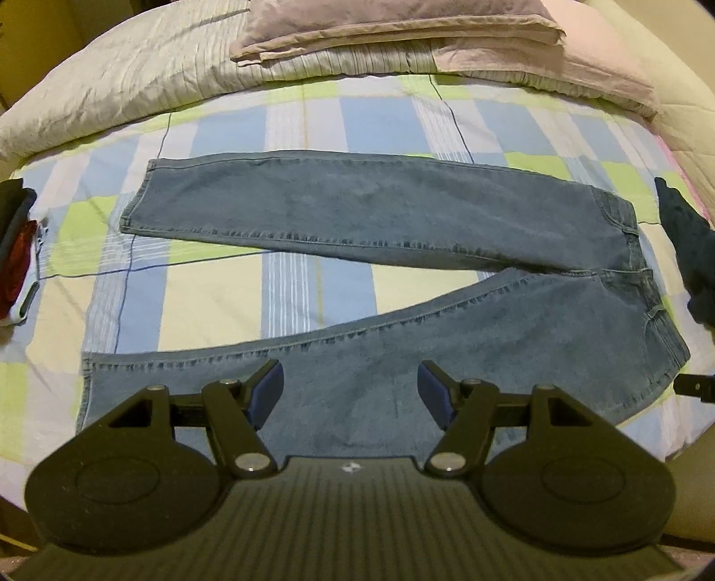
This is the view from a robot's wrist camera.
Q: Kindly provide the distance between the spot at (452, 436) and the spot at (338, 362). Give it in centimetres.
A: around 30.1 cm
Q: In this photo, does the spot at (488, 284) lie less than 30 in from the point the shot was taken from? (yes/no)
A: yes
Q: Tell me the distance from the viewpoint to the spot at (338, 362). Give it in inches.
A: around 14.6 in
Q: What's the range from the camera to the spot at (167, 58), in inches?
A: around 21.3 in
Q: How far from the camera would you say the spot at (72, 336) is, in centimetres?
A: around 37.5 cm
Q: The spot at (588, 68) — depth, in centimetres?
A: around 57.0 cm
